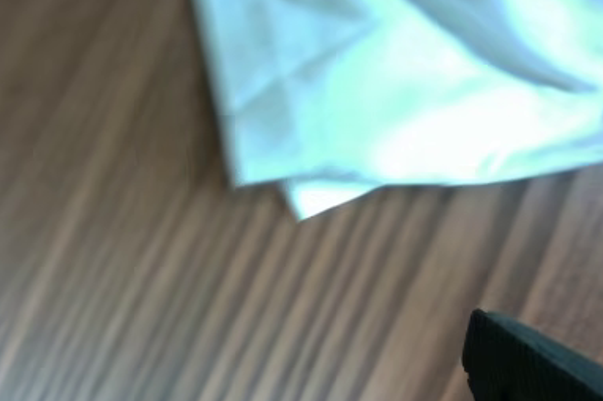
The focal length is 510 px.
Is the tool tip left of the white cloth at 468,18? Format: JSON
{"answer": true}
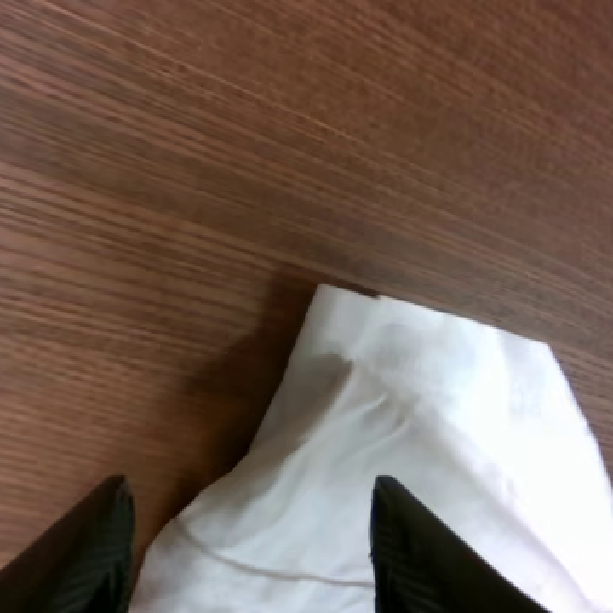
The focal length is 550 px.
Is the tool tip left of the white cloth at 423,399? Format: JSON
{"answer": true}
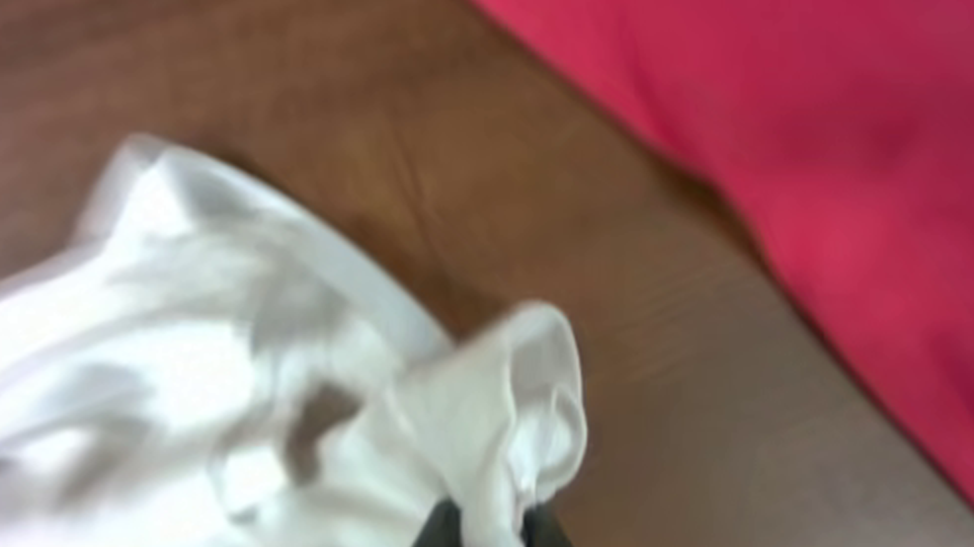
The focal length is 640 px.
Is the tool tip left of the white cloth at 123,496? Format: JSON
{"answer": false}
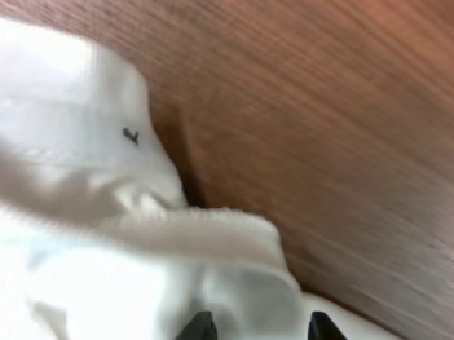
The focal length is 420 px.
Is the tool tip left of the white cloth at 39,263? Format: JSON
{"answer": false}
